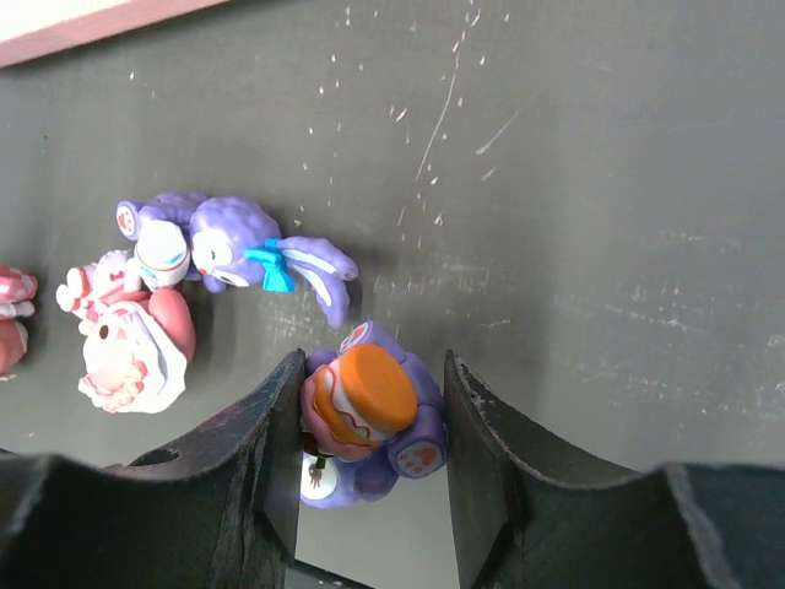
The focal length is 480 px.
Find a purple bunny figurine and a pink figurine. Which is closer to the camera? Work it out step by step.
Purple bunny figurine: pixel (358, 387), depth ≈ 11.4 cm
Pink figurine: pixel (140, 344), depth ≈ 16.9 cm
Comparison: 11.4 < 16.9
Answer: purple bunny figurine
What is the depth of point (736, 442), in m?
0.142
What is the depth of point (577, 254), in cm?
15.6
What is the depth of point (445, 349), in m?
0.171
